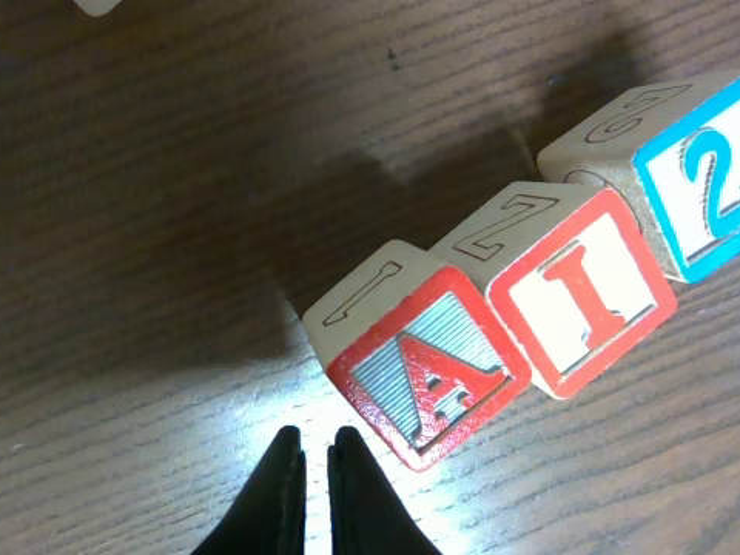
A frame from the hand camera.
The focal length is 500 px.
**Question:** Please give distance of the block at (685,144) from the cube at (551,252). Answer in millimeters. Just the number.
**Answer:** 31

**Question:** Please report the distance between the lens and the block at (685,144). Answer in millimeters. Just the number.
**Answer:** 89

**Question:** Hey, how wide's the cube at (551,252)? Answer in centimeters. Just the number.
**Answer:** 3.0

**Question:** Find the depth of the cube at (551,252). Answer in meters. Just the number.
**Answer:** 0.088

